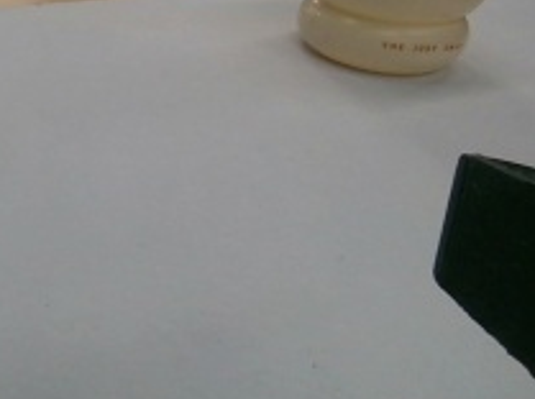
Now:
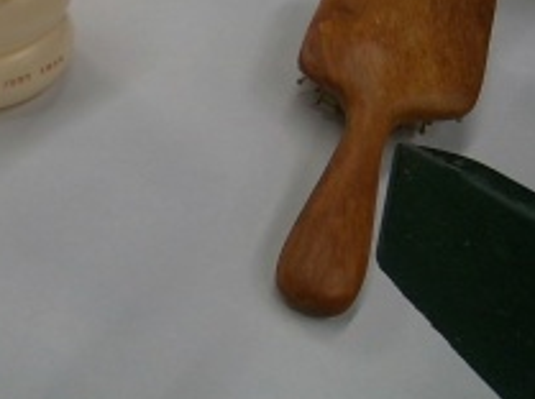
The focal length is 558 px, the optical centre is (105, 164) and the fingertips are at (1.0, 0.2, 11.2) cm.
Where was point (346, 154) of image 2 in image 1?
out of view
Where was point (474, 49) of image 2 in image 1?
out of view
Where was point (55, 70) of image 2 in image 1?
[450, 54]
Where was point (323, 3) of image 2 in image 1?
out of view
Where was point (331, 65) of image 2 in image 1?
out of view
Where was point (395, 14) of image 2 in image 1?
out of view
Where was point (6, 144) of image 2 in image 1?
[393, 97]
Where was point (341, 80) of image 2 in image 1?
out of view
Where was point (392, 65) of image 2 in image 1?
out of view
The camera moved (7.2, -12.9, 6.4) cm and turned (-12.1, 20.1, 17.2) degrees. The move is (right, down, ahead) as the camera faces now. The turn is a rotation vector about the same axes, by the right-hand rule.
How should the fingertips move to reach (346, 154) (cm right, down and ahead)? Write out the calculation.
Match in image 1: out of view, so can't triangulate
Estimated depth ≈ 23.6 cm
Right of the camera = (x - centre x) · depth / focal length = (346 - 105) · 23.6 / 558 = 10.2 cm
Down from the camera = (y - centre y) · depth / focal length = (154 - 164) · 23.6 / 558 = -0.4 cm
Offset = (right, down, depth) - fingertips = (10.2, -0.4, 23.6) - (1.0, 0.2, 11.2) = (9.2, -0.6, 12.4) cm
Between the fingers? no
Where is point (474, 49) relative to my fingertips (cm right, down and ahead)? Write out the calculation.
Match in image 1: out of view, so can't triangulate
Estimated depth ≈ 26.6 cm
Right of the camera ≈ 17.8 cm
Down from the camera ≈ -5.5 cm
Offset = (right, down, depth) - fingertips = (17.8, -5.5, 26.6) - (1.0, 0.2, 11.2) = (16.8, -5.7, 15.4) cm
Between the fingers? no
